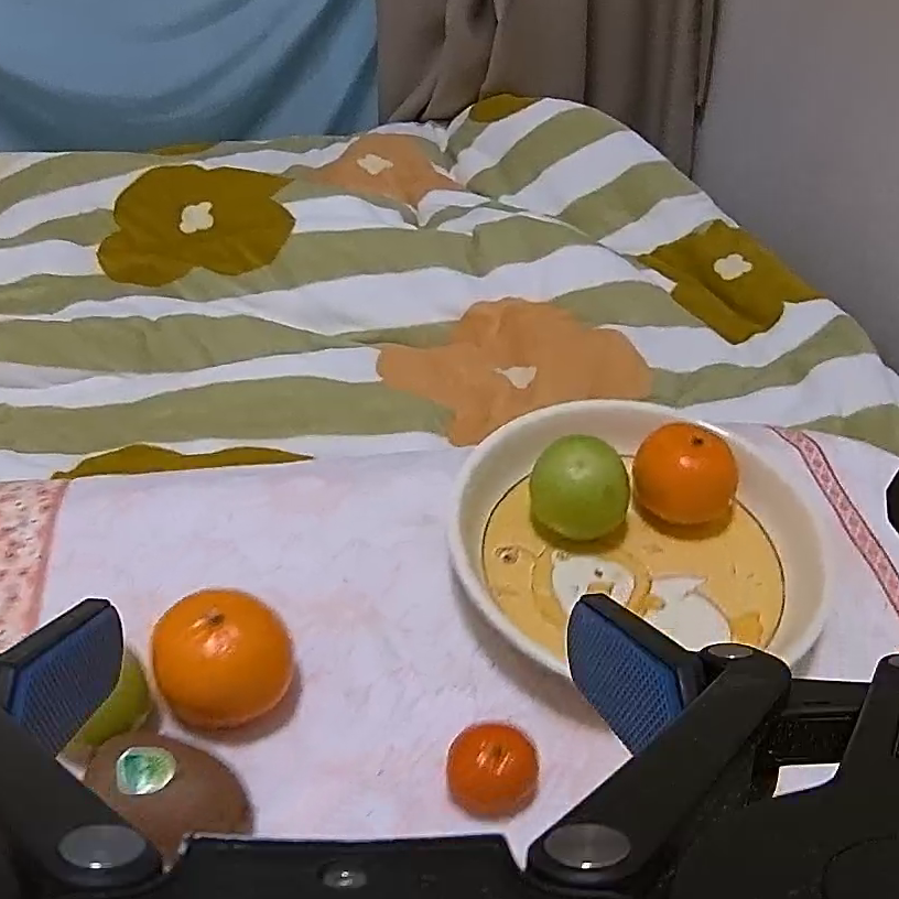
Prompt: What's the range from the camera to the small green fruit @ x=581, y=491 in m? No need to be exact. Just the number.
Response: 0.39

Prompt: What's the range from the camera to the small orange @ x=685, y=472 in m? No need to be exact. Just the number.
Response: 0.39

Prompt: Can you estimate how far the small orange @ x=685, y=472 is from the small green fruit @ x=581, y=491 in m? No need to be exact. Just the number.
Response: 0.06

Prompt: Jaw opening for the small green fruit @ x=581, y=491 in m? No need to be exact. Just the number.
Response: 0.05

